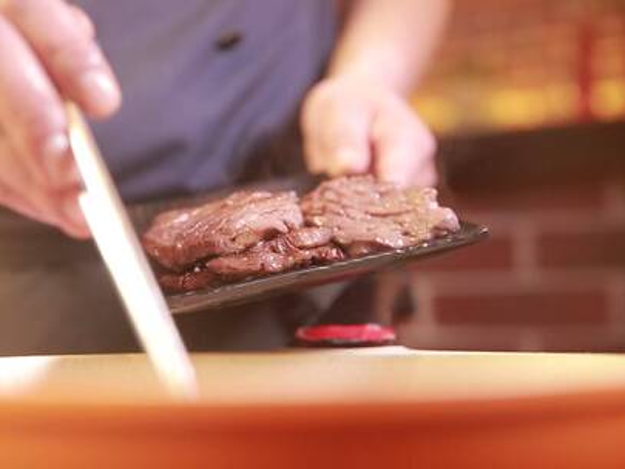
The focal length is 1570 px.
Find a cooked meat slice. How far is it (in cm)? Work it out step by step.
Location: (377, 215)
Edge pixels: (301, 205), (459, 222)
Span in the image = sqrt((459 - 301)**2 + (222 - 205)**2) = 159 px
Physical span ~ 9.5 cm
Depth = focal length * physical span / span in the image = 1570 * 9.5 / 159 = 93.8 cm
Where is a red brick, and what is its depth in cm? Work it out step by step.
Location: (522, 309)
Edge pixels: (434, 309), (605, 307)
Span in the image = sqrt((605 - 434)**2 + (309 - 307)**2) = 171 px
Physical span ~ 22.6 cm
Depth = focal length * physical span / span in the image = 1570 * 22.6 / 171 = 207.5 cm
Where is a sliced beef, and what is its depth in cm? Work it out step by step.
Location: (221, 227)
Edge pixels: (145, 247), (298, 205)
Span in the image = sqrt((298 - 145)**2 + (247 - 205)**2) = 159 px
Physical span ~ 9.5 cm
Depth = focal length * physical span / span in the image = 1570 * 9.5 / 159 = 93.8 cm
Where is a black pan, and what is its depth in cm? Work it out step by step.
Location: (301, 275)
Edge pixels: (138, 229), (486, 235)
Span in the image = sqrt((486 - 138)**2 + (235 - 229)**2) = 348 px
Physical span ~ 19.3 cm
Depth = focal length * physical span / span in the image = 1570 * 19.3 / 348 = 87.1 cm
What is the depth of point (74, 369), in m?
0.763
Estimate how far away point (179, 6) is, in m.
1.130
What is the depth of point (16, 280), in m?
0.892
